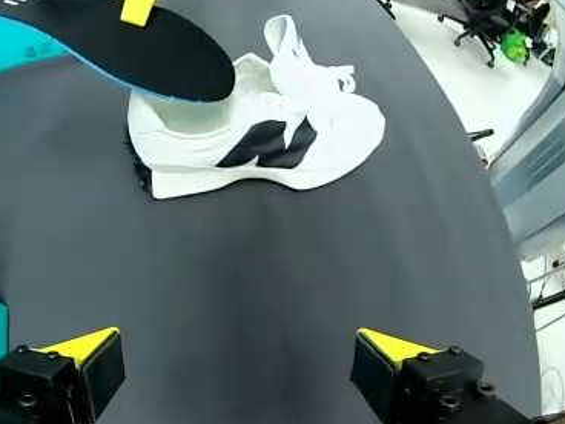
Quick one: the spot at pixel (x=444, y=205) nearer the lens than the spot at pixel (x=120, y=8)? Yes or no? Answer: No
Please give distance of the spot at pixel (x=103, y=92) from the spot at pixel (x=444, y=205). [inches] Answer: 19.0 inches
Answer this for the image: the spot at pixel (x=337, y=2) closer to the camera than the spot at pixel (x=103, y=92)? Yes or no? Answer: No
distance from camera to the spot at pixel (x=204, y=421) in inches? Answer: 9.3 inches
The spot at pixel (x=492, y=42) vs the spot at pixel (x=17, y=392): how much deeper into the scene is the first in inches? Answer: 93.3 inches
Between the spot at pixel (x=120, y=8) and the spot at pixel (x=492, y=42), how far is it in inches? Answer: 138.5 inches
